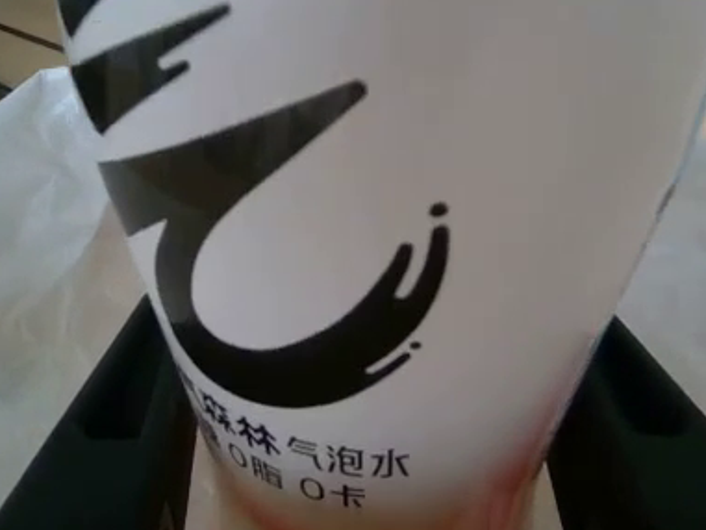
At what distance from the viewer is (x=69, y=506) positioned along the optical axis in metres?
0.07

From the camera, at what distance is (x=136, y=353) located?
0.10m

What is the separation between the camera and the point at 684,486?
7.5cm

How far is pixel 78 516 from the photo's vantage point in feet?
0.23

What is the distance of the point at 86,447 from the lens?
0.256 feet

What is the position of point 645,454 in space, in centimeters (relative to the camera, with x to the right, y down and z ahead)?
(3.7, 2.4, 8.0)

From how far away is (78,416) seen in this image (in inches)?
3.26

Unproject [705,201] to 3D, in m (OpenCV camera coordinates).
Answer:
(0.164, -0.030, 0.297)

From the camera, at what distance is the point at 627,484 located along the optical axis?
0.08m

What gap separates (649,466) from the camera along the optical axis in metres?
0.08

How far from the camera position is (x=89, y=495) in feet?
0.23
